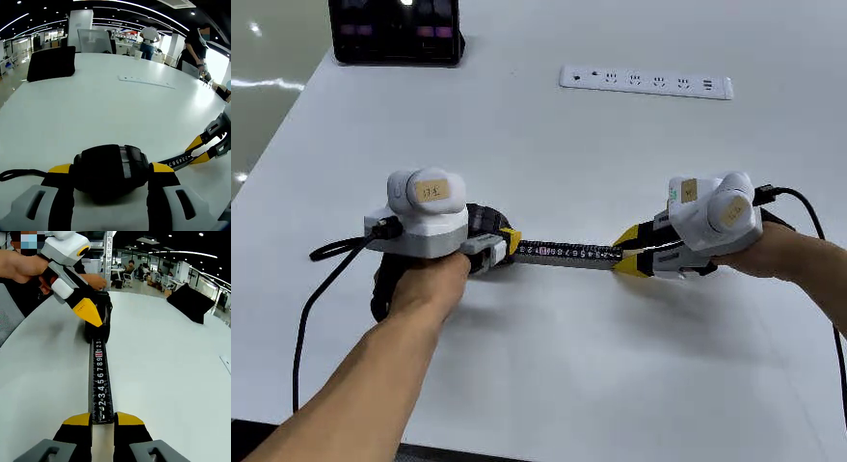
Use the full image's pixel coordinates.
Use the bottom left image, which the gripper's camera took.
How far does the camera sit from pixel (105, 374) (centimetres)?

15.0 centimetres.

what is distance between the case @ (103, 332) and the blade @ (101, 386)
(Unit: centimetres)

Around 10.4 centimetres, point to point.

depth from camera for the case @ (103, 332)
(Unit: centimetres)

21.0 centimetres.

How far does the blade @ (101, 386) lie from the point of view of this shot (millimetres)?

It's about 134 millimetres away.

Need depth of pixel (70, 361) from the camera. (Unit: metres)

0.182 metres or so.

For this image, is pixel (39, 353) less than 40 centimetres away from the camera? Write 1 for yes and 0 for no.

1

